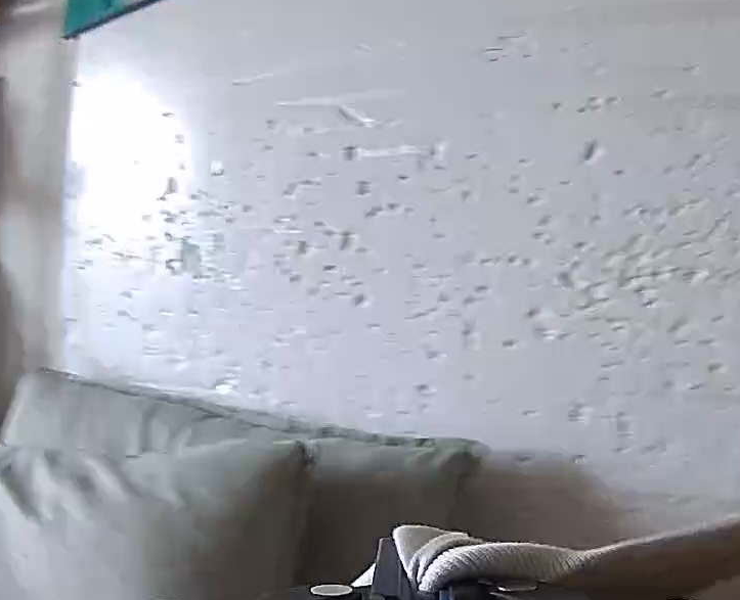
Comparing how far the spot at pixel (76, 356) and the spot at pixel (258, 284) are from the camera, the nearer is the spot at pixel (258, 284).
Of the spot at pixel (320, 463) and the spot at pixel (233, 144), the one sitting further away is the spot at pixel (233, 144).
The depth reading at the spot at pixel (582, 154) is 33.8 in.
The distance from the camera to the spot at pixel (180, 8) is 47.6 in.
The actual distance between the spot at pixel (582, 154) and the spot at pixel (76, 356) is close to 38.4 in.
